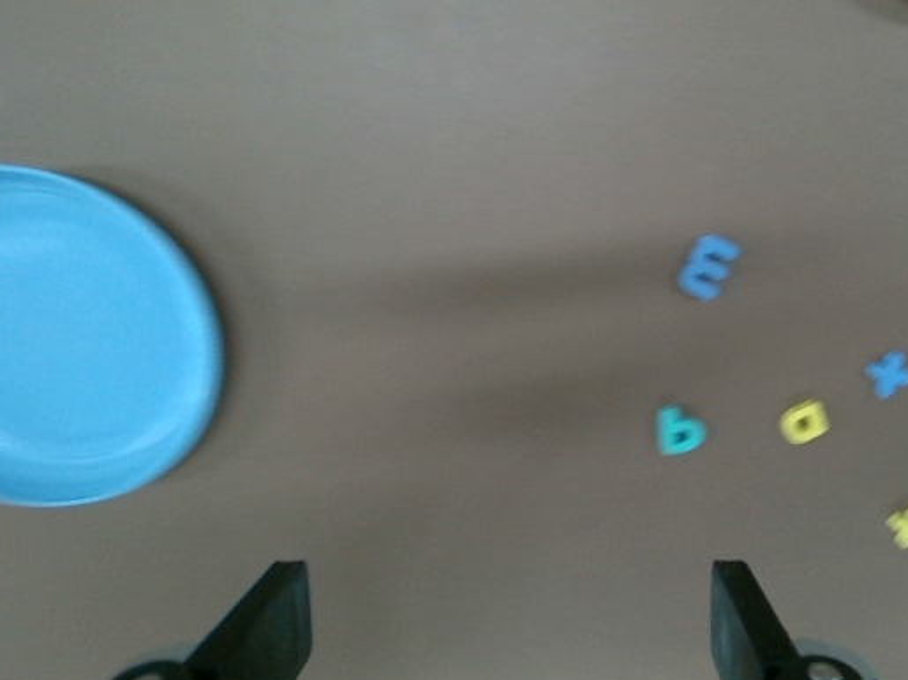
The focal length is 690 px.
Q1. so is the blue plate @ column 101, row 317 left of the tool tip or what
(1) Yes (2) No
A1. (1) Yes

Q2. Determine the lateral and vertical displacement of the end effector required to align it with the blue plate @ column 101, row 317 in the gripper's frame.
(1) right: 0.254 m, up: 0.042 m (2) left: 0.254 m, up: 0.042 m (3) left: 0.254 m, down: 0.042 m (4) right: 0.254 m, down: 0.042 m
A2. (2) left: 0.254 m, up: 0.042 m

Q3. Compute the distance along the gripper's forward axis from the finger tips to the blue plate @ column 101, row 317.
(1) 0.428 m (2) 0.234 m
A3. (2) 0.234 m

